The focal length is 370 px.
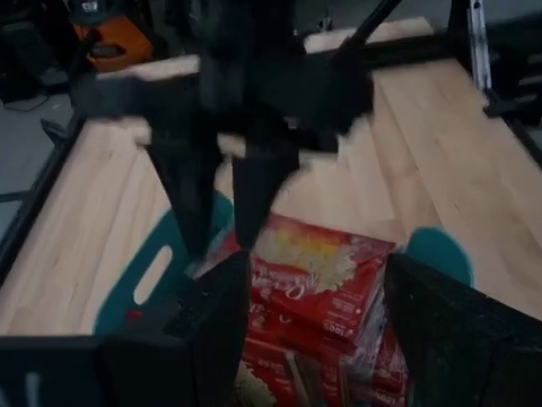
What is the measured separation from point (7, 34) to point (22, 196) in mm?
1275

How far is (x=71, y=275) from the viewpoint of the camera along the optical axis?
0.483 metres

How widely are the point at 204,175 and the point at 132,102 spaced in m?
0.062

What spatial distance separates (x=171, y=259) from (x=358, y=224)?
22.7 centimetres

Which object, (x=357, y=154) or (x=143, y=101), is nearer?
(x=143, y=101)

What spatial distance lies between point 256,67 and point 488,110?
0.482 metres

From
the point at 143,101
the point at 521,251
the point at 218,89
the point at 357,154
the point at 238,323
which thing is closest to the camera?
the point at 238,323

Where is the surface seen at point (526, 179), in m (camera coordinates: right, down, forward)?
(0.330, -0.031, 0.452)

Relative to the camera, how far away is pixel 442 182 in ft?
1.553

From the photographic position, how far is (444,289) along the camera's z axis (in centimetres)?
7.7

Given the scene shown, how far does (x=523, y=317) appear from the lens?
0.212ft

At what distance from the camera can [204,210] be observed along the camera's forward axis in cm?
22.4

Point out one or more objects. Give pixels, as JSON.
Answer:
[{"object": "bags", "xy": [316, 277]}, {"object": "bin", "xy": [158, 266]}]

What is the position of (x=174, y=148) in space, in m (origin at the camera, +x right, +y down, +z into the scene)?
(-0.055, -0.032, 0.214)

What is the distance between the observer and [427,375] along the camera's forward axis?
0.257ft

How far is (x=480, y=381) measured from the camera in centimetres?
6.1

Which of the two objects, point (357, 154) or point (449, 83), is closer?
point (357, 154)

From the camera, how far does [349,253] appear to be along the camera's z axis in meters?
0.232
